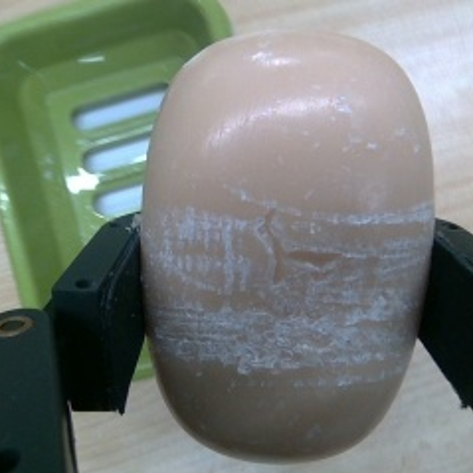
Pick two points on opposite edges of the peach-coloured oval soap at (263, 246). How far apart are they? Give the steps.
True span ≈ 5.3 cm
Edges: (143, 246), (430, 246)
Span in the image = 430 - 143 = 287 px
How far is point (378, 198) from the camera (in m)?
0.072
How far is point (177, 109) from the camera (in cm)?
7.5
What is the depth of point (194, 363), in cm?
8.1
